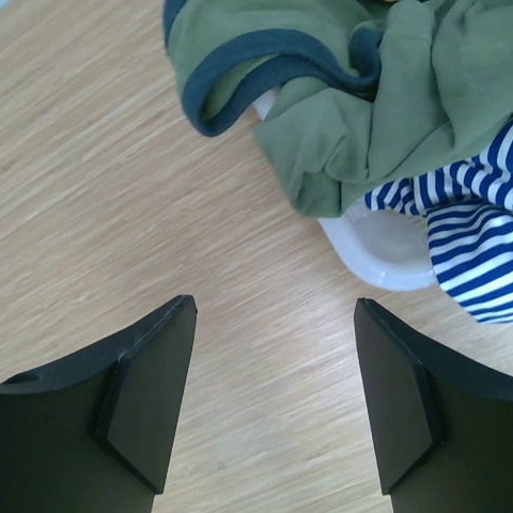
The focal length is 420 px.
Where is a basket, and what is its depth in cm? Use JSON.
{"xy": [385, 251], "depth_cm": 23.2}
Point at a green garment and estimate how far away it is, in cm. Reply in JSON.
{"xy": [406, 108], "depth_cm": 20.0}
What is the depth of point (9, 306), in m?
0.395
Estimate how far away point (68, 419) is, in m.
0.062
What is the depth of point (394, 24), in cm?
21.5
